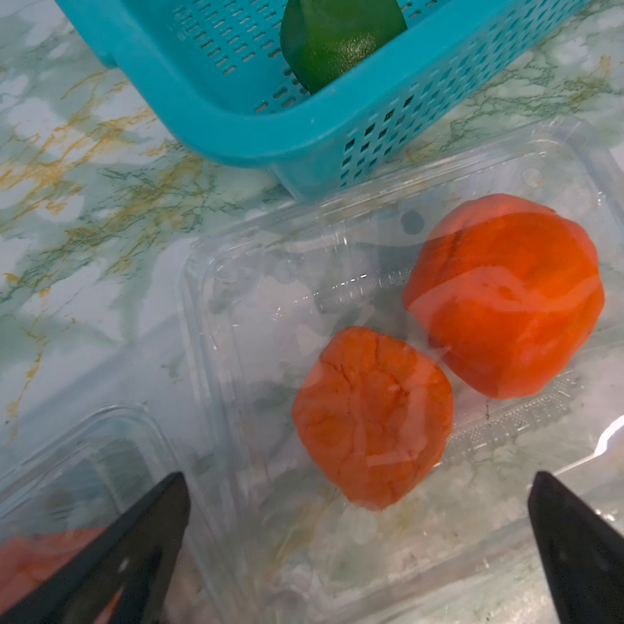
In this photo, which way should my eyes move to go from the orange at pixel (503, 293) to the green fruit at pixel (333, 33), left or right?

left

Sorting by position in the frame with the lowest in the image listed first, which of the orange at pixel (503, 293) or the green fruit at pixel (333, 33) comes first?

the orange

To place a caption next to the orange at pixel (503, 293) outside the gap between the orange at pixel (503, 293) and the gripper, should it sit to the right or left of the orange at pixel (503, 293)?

right

